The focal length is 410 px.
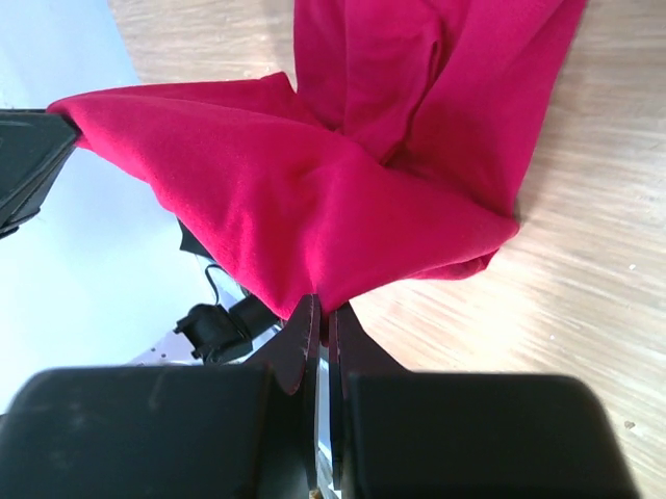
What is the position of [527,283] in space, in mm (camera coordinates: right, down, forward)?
(130, 23, 274)

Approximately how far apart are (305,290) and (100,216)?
696 millimetres

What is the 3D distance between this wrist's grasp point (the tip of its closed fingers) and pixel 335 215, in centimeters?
3.6

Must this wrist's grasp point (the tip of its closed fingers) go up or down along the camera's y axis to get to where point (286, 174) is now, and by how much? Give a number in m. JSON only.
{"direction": "up", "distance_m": 0.052}

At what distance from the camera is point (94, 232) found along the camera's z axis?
28.33 inches

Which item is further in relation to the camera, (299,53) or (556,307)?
(299,53)

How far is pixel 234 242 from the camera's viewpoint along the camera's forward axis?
6.74 inches

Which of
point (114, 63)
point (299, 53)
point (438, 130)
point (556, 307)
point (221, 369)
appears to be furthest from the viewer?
point (114, 63)

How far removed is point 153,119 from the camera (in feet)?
0.63

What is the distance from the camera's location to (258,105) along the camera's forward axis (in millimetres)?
263

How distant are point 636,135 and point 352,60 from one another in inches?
6.50

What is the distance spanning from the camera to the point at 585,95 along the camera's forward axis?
192mm

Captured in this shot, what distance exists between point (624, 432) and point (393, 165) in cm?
24.2

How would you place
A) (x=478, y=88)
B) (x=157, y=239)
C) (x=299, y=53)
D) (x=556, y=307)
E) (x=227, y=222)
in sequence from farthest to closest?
(x=157, y=239) → (x=299, y=53) → (x=556, y=307) → (x=478, y=88) → (x=227, y=222)

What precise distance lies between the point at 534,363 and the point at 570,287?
0.08 meters

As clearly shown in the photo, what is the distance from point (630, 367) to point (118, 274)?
31.41 inches

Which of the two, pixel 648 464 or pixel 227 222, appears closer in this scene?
pixel 227 222

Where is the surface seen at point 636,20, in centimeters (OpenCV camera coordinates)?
(12.4, -9.4, 16.5)

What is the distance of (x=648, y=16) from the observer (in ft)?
0.53

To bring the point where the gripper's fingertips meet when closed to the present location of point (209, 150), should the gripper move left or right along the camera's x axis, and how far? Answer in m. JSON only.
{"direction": "left", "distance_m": 0.054}

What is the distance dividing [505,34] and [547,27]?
0.058 feet

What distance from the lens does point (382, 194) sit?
0.628 ft

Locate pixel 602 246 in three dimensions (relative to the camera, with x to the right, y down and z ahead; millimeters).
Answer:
(148, -1, 224)

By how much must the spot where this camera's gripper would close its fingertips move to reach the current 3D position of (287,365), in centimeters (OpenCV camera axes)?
(-0.6, 0.5, -7.1)

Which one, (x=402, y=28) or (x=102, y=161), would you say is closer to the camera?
(x=402, y=28)

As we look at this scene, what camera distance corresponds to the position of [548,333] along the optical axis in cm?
28.1

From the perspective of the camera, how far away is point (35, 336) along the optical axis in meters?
0.71
